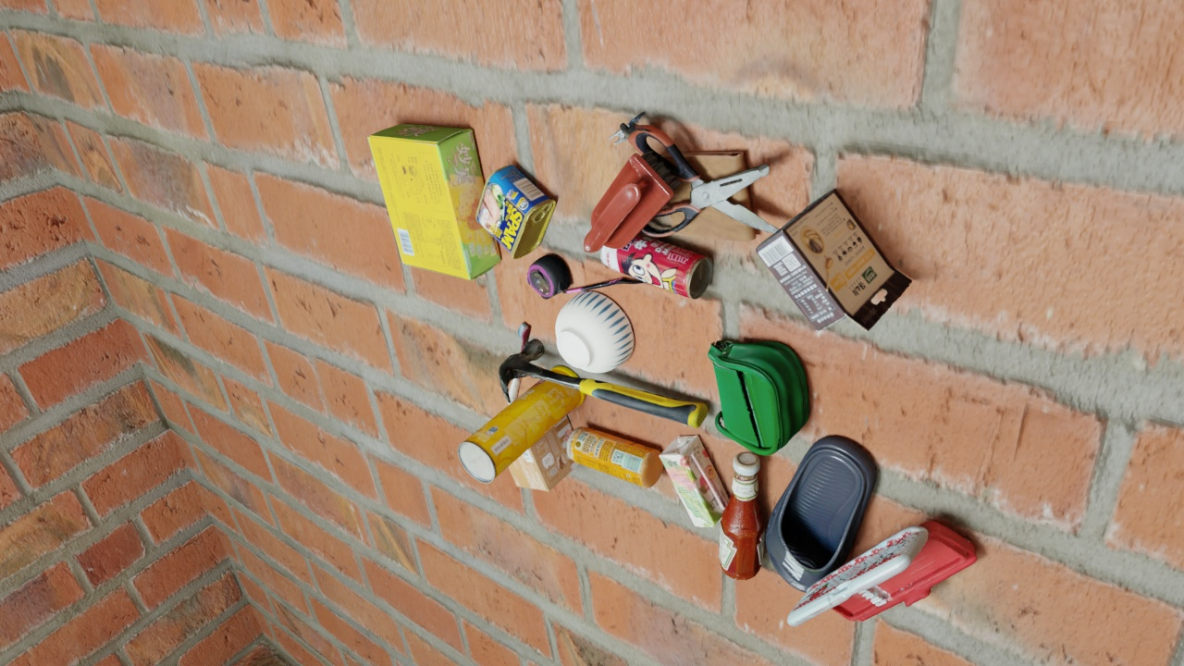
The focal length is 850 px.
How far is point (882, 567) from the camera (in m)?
0.96
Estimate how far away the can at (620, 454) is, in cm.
127.2
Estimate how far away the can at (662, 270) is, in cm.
103.6
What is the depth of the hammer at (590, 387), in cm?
119.5
